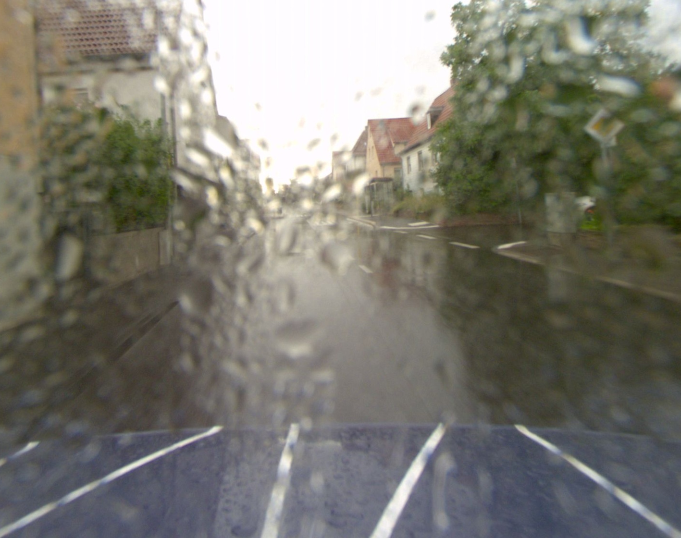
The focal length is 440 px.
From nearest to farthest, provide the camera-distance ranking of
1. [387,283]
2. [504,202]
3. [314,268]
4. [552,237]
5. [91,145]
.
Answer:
[91,145], [387,283], [314,268], [552,237], [504,202]

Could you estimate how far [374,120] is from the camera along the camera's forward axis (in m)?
45.3

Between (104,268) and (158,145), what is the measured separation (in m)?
4.31

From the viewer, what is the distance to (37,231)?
532 centimetres

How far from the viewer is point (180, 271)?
10.3 metres

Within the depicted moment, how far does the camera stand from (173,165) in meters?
11.0

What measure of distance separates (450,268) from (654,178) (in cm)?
1236

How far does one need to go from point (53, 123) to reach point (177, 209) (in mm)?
4605

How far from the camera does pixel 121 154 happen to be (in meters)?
7.53

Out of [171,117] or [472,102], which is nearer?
[171,117]

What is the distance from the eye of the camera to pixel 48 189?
6.47 m

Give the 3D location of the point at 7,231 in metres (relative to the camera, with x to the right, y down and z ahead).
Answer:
(-3.93, -0.43, 4.75)

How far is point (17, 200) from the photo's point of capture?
193 inches

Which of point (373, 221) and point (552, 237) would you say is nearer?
point (552, 237)

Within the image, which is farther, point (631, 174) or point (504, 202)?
point (504, 202)

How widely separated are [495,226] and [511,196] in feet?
4.66

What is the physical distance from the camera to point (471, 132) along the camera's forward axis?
20033 millimetres

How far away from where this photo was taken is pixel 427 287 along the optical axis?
8.27 metres

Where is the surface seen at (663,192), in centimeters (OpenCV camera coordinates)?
(590, -149, 864)

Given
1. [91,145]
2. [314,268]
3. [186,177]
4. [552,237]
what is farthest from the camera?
[186,177]

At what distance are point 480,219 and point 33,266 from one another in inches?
707

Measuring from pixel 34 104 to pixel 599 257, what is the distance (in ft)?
36.4

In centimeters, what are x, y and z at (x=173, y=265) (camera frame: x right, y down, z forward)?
(-441, -9, 1112)
